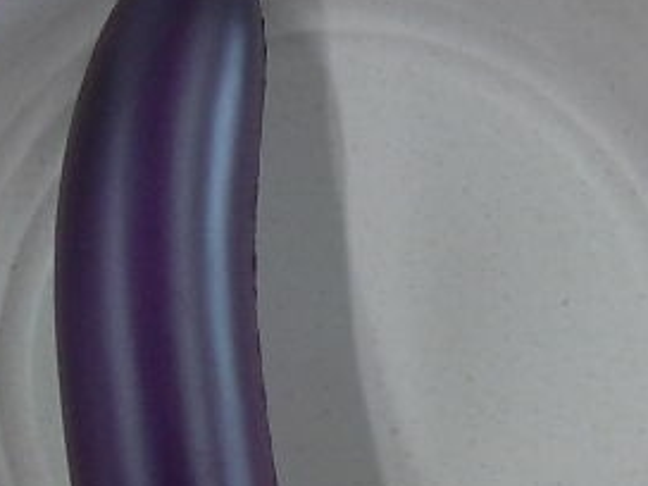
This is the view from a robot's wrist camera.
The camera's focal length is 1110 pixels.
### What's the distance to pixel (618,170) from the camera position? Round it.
11 inches

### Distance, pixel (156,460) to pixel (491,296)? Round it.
4 inches

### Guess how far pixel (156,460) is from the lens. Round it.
8 inches

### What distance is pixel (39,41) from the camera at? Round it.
10 inches

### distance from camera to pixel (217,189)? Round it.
9 inches

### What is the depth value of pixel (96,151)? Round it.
9 inches

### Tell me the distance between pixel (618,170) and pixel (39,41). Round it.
6 inches

